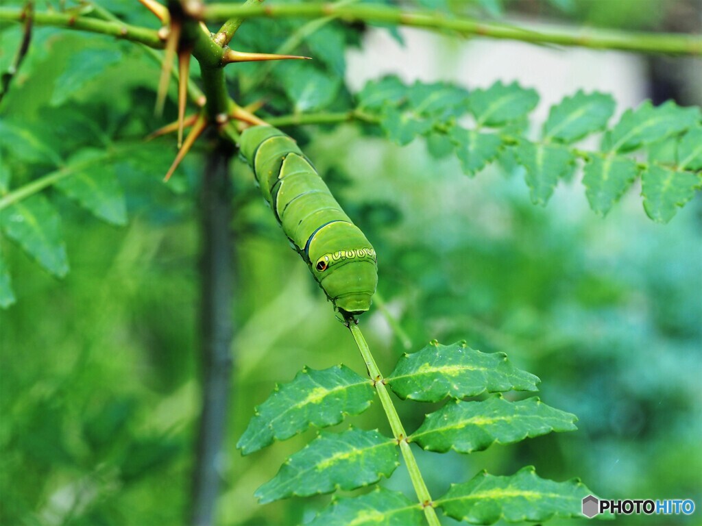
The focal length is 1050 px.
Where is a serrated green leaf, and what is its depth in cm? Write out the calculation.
Position in the image: (488, 424)
Edges: (410, 435), (574, 415)
Apparent size = √((574 − 410)² + (435 − 415)²) = 165 px
True size ≈ 2.9 cm
Depth = focal length × true size / apparent size = 1050 × 2.9 / 165 = 18.5 cm
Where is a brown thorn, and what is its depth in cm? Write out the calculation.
Position in the image: (167, 64)
Edges: (157, 115), (176, 20)
Apparent size = √((176 − 157)² + (115 − 20)²) = 97 px
True size ≈ 1.6 cm
Depth = focal length × true size / apparent size = 1050 × 1.6 / 97 = 17.3 cm
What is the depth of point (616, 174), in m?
0.229
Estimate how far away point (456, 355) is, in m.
0.188
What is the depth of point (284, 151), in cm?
21.5
